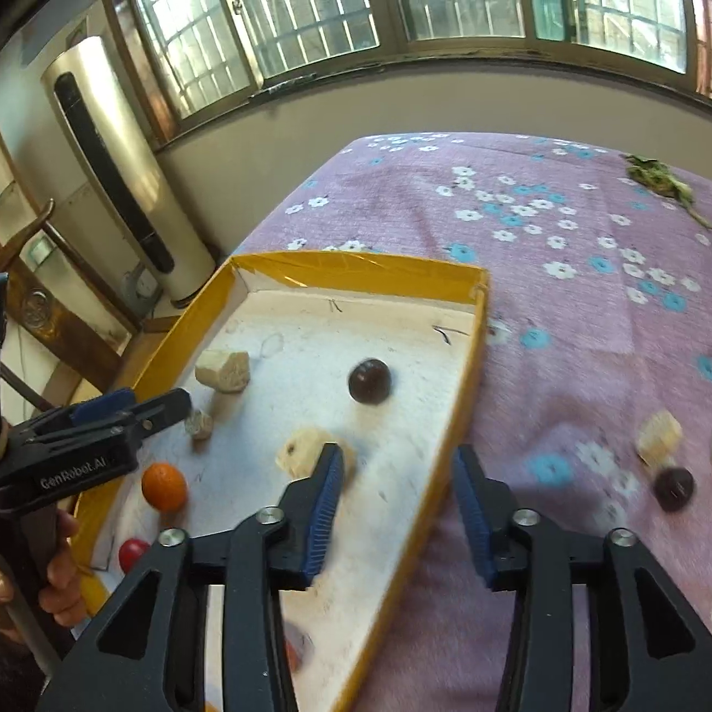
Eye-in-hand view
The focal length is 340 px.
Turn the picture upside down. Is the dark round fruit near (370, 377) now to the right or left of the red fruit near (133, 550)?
left

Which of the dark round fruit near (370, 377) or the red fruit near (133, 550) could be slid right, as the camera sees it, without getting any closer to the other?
the dark round fruit

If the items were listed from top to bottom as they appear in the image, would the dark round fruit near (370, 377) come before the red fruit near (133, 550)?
yes

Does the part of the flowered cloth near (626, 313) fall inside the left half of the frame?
no

